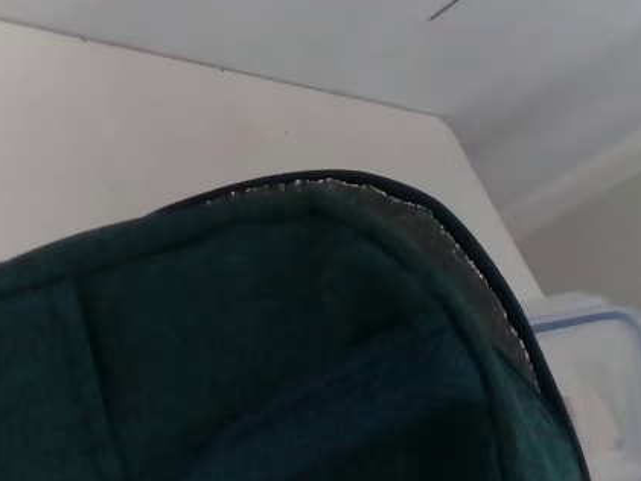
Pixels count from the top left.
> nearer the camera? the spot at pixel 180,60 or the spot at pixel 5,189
spot at pixel 5,189
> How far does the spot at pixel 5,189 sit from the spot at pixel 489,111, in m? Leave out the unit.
0.646
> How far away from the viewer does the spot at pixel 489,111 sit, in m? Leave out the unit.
0.972
